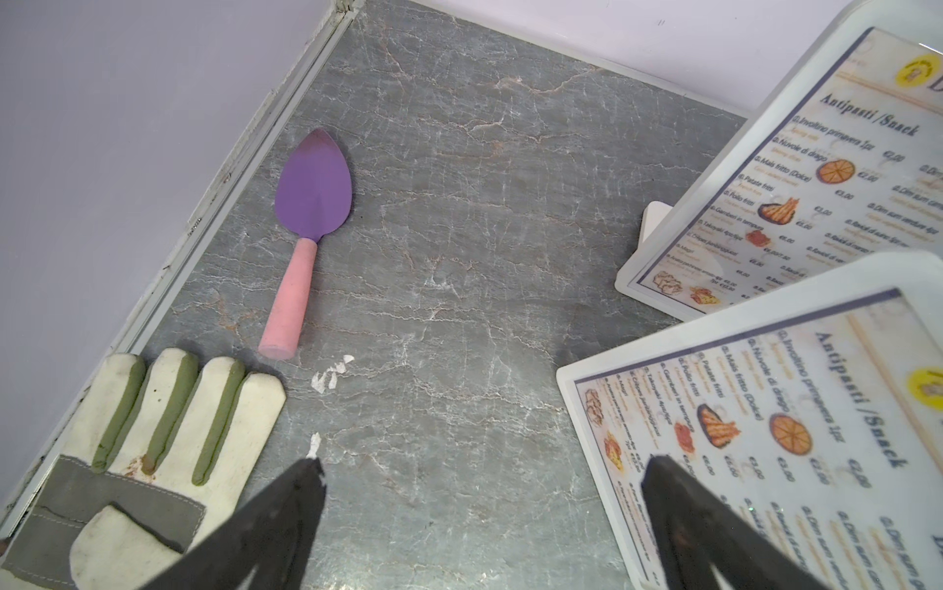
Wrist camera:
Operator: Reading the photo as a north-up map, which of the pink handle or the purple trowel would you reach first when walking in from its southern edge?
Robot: The pink handle
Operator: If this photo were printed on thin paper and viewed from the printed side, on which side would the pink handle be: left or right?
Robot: Left
